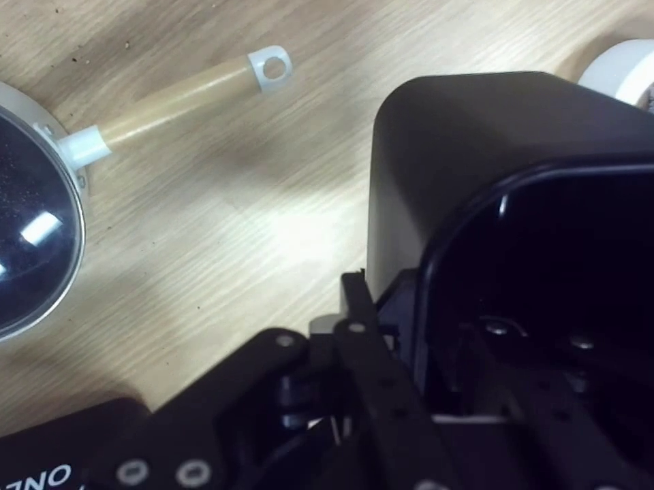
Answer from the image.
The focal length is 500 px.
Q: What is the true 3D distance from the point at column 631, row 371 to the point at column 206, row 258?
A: 36.5cm
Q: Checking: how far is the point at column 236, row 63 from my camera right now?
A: 29.0cm
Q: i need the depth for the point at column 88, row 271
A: 40.3cm
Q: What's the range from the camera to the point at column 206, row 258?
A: 43.3cm
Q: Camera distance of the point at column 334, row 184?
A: 44.8cm
